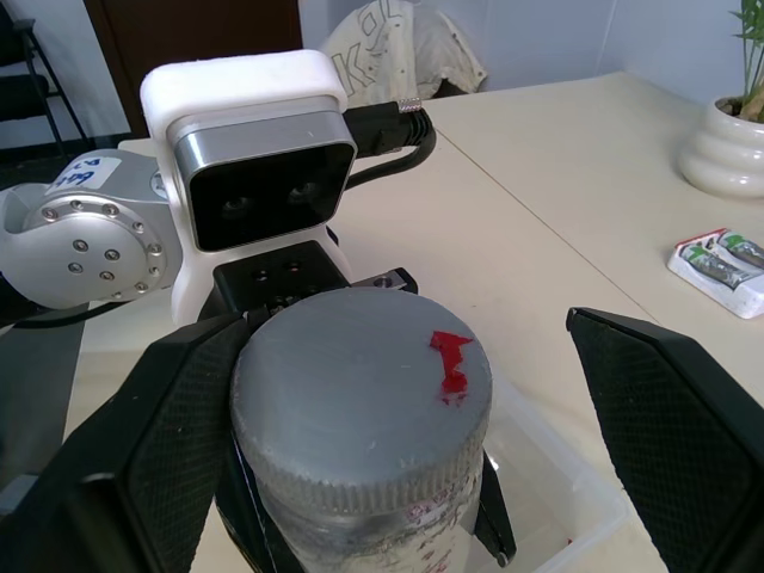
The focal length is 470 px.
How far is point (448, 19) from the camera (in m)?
1.178
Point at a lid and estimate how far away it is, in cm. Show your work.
Position in the image: (353, 423)
Endpoints: (232, 401), (490, 401)
Apparent span = 490 - 232 = 258 px
Actual span: about 4.6 cm
Distance from the camera = focal length * actual span / apparent span = 470 * 4.6 / 258 = 8.4 cm
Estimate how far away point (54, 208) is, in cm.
18.7
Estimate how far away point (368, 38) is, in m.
1.255
